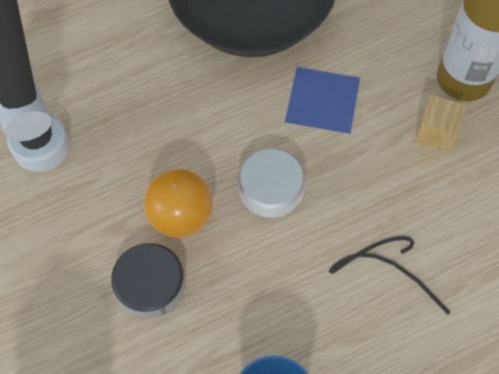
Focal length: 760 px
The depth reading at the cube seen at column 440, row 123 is 95.8 centimetres.
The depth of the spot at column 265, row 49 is 106.2 centimetres.
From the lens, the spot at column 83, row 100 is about 103.3 centimetres away.
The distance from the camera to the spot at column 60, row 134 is 97.0 centimetres.
